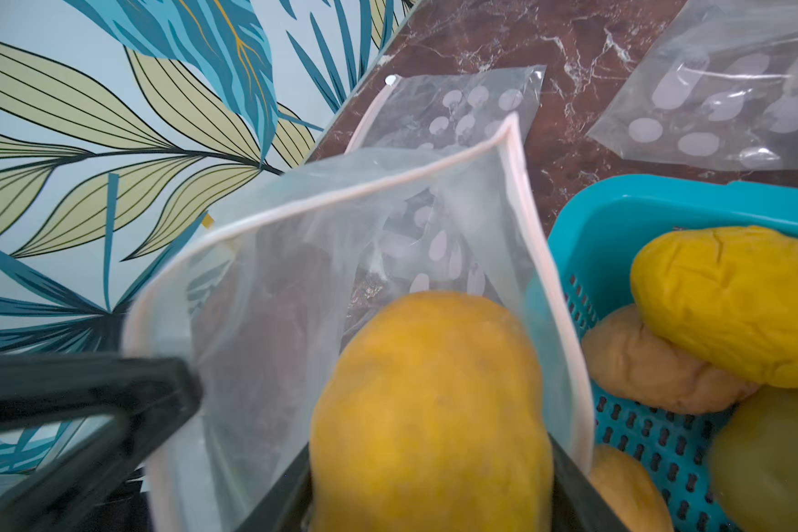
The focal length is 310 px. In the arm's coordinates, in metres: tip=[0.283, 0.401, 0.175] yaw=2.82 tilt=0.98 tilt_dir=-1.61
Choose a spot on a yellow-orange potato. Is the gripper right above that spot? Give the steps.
Yellow-orange potato: at (427, 403)
Where the gripper would land: (432, 445)
Error right in the picture ≈ 0.012 m
Error up in the picture ≈ 0.008 m
Picture right, in the arm's axes = (cos(yaw), sin(yaw)) = (cos(2.82), sin(2.82)) = (-0.949, 0.316)
Picture up, in the arm's axes = (-sin(yaw), cos(yaw)) = (-0.316, -0.949)
Move = error right · picture right + error up · picture up = 0.012 · (-0.949, 0.316) + 0.008 · (-0.316, -0.949) = (-0.014, -0.004) m
Goal = tip + move = (0.283, 0.401) + (-0.014, -0.004) = (0.269, 0.397) m
Length of the move = √((-0.014)² + (-0.004)²) = 0.015 m
Lined up (within 0.02 m)? 0.015 < 0.02, so yes
